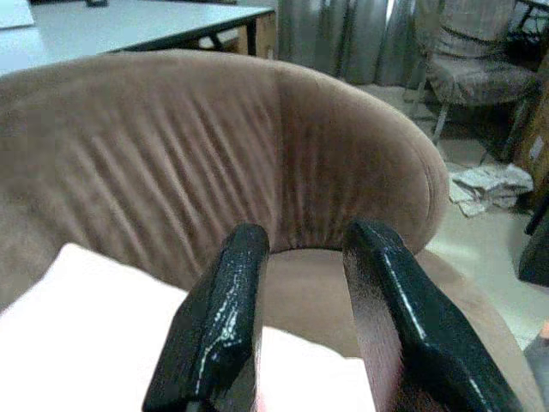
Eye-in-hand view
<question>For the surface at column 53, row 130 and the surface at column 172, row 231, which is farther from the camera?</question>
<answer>the surface at column 172, row 231</answer>
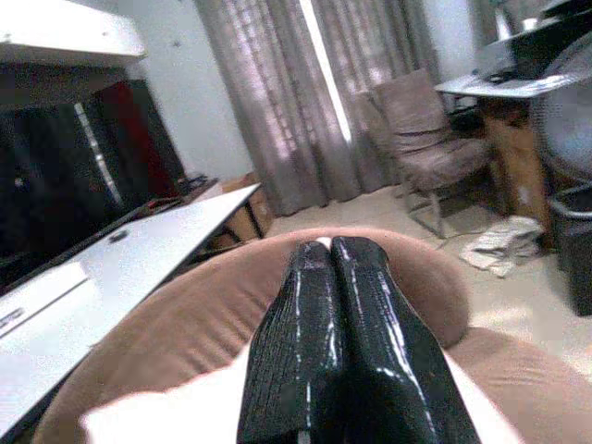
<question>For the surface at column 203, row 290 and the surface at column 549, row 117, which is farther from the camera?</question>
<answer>the surface at column 549, row 117</answer>
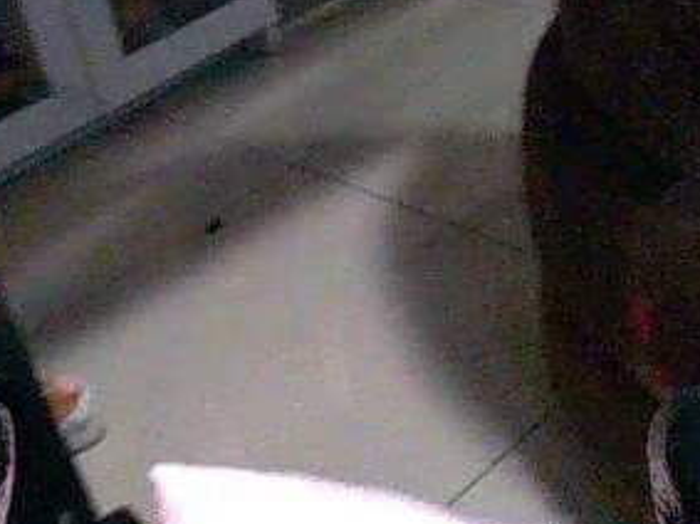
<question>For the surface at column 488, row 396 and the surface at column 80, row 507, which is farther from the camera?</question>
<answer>the surface at column 488, row 396</answer>
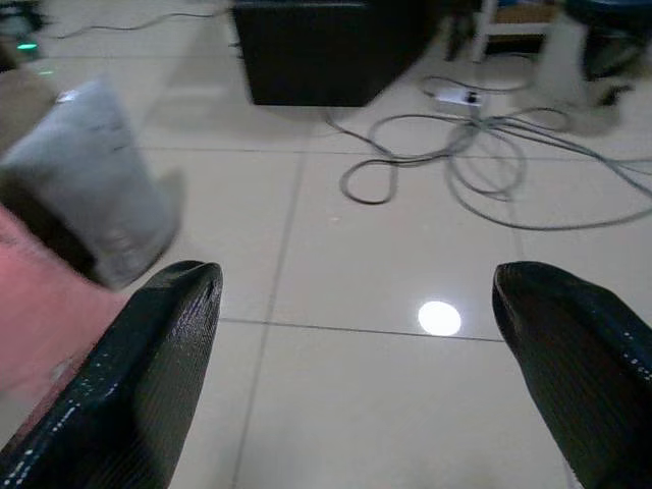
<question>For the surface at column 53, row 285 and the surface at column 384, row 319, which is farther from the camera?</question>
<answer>the surface at column 384, row 319</answer>
